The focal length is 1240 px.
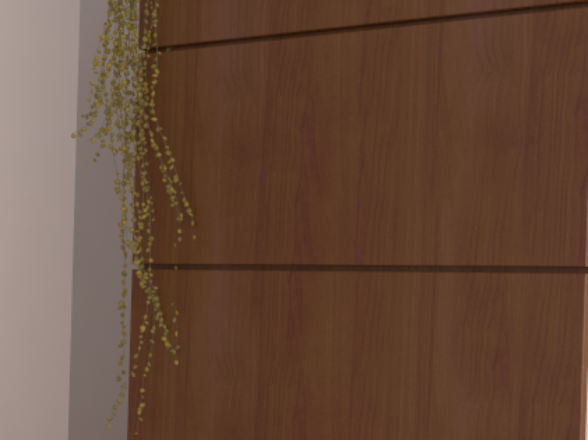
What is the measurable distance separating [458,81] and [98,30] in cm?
319

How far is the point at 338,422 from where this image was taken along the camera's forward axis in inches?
80.9

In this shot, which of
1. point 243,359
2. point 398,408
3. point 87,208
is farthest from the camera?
point 87,208

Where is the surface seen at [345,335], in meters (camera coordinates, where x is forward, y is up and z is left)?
(2.06, -0.19, -0.09)

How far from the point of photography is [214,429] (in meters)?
2.20

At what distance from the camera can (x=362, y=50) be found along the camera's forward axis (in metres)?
2.09

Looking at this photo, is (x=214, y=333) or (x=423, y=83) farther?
(x=214, y=333)

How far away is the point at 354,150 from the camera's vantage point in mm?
2080

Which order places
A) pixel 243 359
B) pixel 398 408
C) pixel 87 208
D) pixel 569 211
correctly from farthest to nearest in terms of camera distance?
pixel 87 208, pixel 243 359, pixel 398 408, pixel 569 211

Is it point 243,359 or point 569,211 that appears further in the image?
point 243,359

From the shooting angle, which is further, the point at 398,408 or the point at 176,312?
the point at 176,312

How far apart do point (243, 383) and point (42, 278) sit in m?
2.87

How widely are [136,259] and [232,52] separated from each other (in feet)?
1.33

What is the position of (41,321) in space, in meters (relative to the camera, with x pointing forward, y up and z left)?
(4.89, -0.40, 0.98)

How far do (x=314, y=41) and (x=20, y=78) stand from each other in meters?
3.12

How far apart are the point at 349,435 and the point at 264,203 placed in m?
0.43

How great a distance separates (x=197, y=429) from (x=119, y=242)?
286 cm

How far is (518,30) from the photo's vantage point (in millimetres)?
1926

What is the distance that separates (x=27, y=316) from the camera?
4.93 metres

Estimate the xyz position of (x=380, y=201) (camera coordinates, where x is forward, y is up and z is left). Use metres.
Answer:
(2.04, 0.03, -0.14)

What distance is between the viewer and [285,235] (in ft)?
7.04

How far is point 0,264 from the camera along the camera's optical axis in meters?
5.04

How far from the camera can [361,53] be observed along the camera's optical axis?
2.09 meters
